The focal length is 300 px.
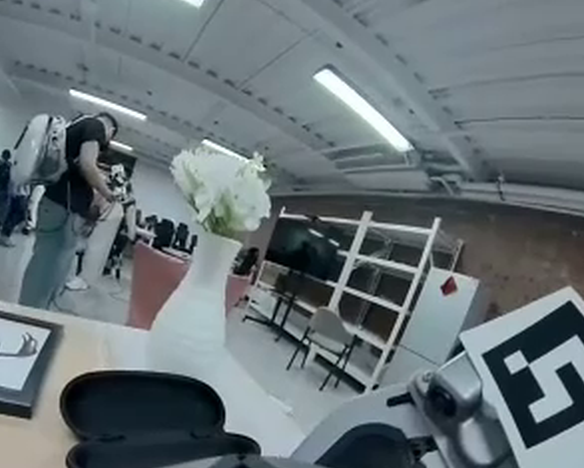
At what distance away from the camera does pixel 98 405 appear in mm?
211

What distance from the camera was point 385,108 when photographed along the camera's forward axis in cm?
325.4

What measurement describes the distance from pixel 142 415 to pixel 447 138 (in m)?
3.451

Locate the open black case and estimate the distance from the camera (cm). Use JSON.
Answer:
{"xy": [146, 421], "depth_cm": 22.4}

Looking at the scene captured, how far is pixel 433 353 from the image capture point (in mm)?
2682

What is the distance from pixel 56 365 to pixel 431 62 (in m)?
3.047

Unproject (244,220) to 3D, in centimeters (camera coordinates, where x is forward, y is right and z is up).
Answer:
(33.0, -5.2, 1.6)

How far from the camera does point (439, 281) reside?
2945mm

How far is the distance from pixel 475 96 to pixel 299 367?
3.264m

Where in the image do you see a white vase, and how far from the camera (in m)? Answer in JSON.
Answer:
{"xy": [194, 313], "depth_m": 0.338}

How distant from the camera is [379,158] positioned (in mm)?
4068

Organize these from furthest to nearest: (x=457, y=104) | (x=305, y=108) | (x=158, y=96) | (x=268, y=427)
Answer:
1. (x=158, y=96)
2. (x=305, y=108)
3. (x=457, y=104)
4. (x=268, y=427)

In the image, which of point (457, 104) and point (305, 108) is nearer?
point (457, 104)

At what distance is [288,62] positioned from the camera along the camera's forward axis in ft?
10.144

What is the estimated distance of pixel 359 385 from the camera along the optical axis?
332.1cm

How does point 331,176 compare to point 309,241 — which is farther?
point 331,176

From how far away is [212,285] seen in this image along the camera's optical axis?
0.358 m

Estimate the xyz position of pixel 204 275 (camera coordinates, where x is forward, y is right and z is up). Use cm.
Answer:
(35.6, -10.7, -4.9)

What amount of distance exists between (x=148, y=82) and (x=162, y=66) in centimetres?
94.3
